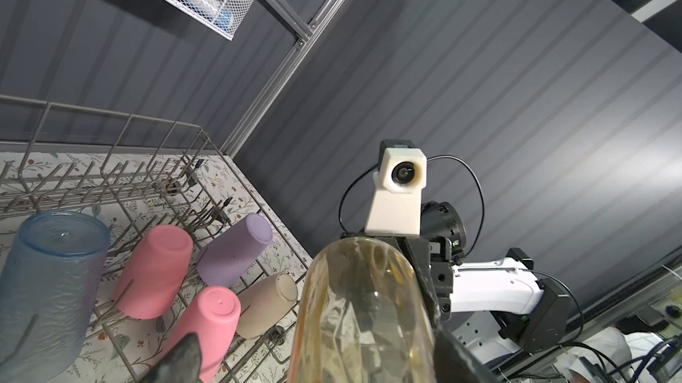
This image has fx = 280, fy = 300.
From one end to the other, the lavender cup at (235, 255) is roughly 148 millimetres.
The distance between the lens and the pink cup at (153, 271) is 356 millimetres.
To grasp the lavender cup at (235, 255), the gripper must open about 75 millimetres.
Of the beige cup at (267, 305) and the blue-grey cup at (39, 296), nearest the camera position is the blue-grey cup.
